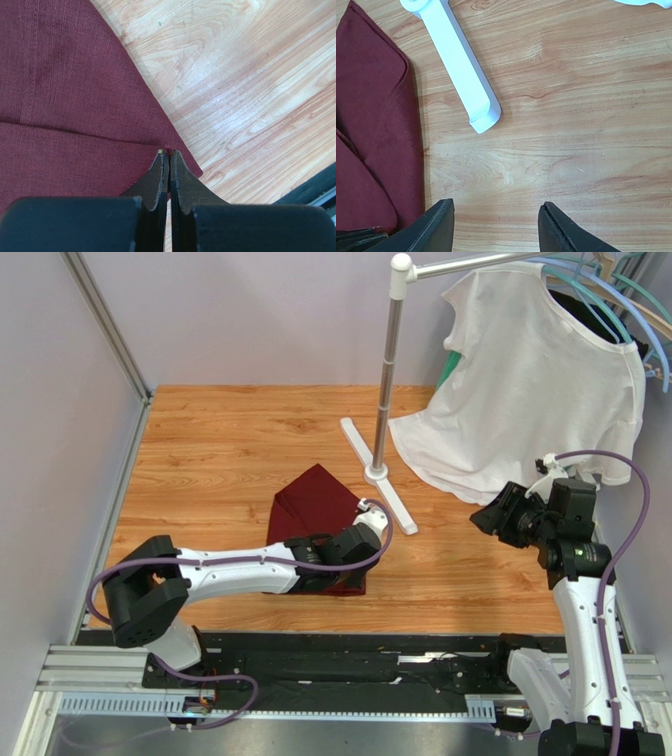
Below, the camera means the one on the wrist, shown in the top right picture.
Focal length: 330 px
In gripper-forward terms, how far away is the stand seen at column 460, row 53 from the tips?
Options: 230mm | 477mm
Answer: 230mm
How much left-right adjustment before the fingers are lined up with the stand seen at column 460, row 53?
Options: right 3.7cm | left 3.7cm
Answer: left 3.7cm
